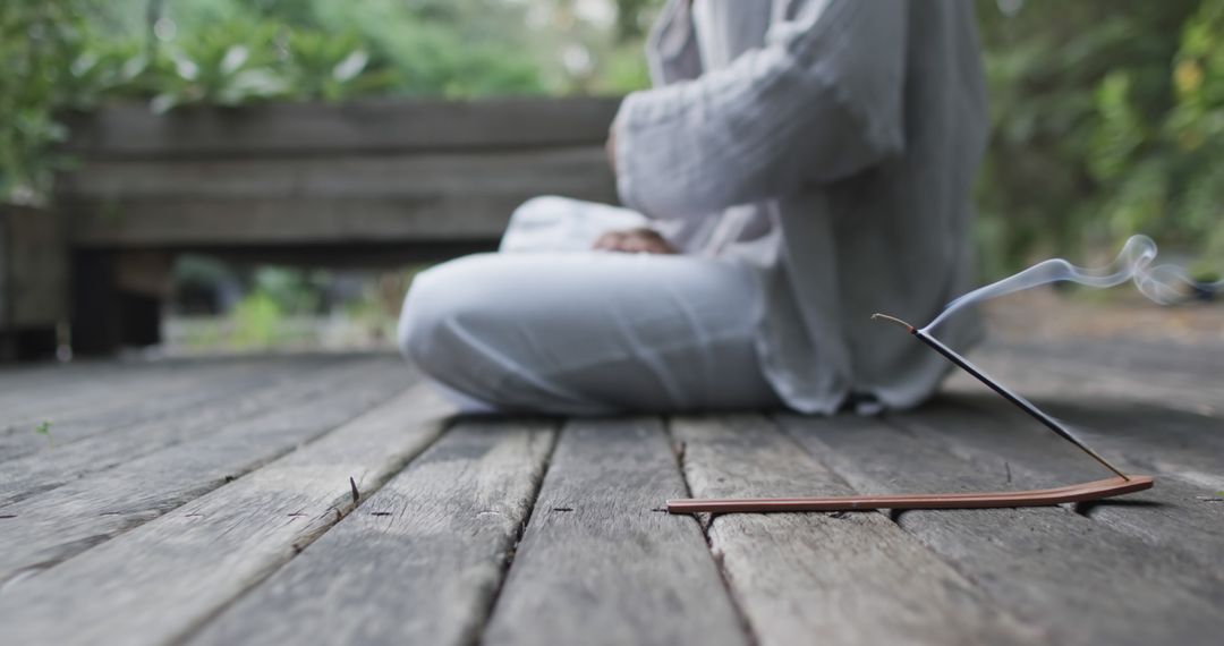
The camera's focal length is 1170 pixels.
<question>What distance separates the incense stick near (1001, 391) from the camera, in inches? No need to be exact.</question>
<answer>22 inches</answer>
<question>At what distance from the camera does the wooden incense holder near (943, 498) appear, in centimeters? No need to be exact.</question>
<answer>59 centimeters</answer>
